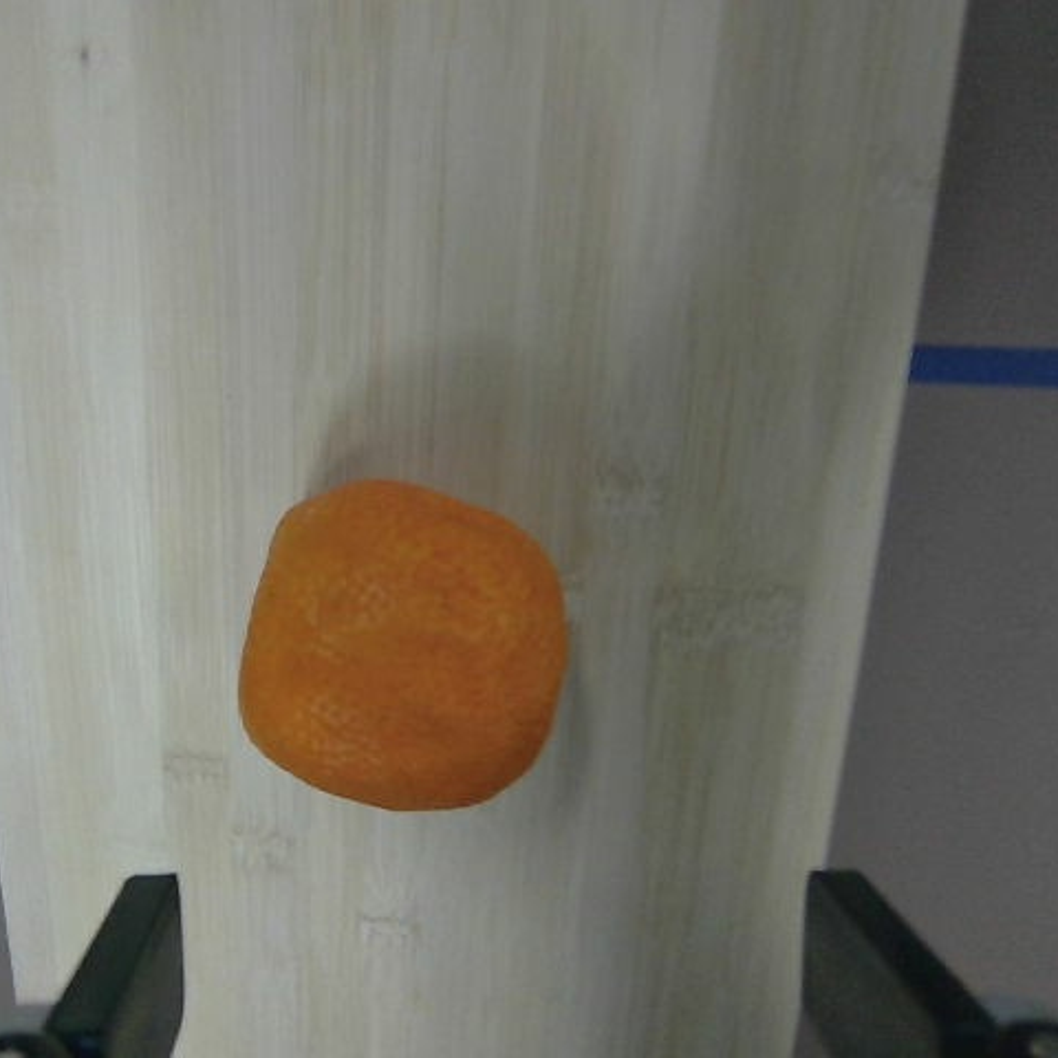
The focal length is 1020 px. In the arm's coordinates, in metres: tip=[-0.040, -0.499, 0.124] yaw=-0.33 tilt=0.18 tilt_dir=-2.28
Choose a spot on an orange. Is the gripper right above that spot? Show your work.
Orange: at (406, 633)
Going straight down, the gripper lands at: (483, 743)
Error right in the image ≈ -0.016 m
Error up in the image ≈ 0.023 m
Image right, in the arm's axes = (cos(yaw), sin(yaw)) = (cos(-0.33), sin(-0.33)) = (0.946, -0.324)
Image up, in the arm's axes = (-sin(yaw), cos(yaw)) = (0.324, 0.946)
Move = error right × image right + error up × image up = -0.016 × (0.946, -0.324) + 0.023 × (0.324, 0.946) = (-0.008, 0.027) m
New position = tip + move = (-0.040, -0.499) + (-0.008, 0.027) = (-0.048, -0.472) m
Length of the move = √((-0.008)² + 0.027²) = 0.028 m
Lined up (within 0.02 m)? 0.028 ≥ 0.02, so no
